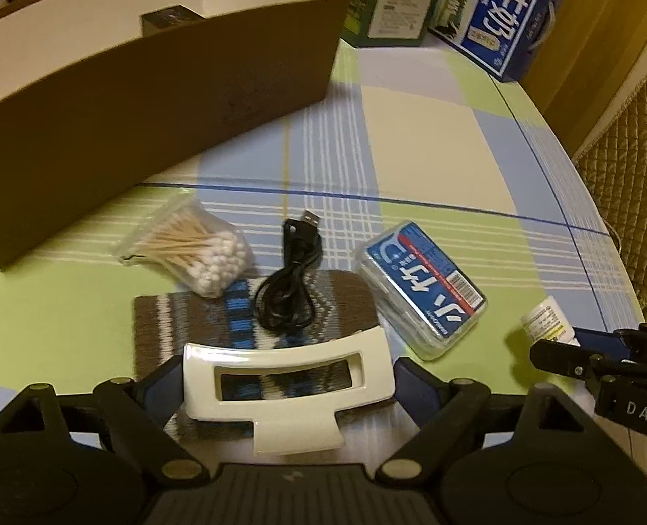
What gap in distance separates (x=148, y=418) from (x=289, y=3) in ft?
0.890

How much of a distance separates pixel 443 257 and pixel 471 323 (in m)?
0.047

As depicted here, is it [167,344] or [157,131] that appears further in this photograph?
[157,131]

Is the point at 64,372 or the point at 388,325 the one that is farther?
the point at 388,325

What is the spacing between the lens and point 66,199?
0.208 metres

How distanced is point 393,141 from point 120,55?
9.80 inches

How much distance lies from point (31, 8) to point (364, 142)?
0.379 metres

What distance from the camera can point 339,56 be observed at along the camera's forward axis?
1.361 feet

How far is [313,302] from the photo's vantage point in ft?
0.669

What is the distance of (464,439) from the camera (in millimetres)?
74

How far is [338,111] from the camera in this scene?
34.7 centimetres

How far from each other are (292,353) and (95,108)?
0.181 metres

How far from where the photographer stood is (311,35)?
0.877 ft

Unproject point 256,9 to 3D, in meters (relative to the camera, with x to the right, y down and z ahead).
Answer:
(-0.042, -0.173, 0.210)

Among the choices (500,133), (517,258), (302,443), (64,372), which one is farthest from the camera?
(500,133)

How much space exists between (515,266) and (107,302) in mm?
308

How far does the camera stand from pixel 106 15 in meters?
0.304

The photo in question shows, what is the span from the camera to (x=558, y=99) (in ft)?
2.286

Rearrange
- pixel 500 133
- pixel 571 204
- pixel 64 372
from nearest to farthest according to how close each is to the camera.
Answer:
pixel 64 372 < pixel 571 204 < pixel 500 133

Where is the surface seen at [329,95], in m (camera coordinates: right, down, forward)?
(0.008, -0.172, 0.360)

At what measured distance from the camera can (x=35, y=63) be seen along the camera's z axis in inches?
10.89

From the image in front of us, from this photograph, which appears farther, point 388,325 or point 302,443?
point 388,325

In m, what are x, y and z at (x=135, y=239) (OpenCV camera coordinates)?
(-0.123, -0.016, 0.225)
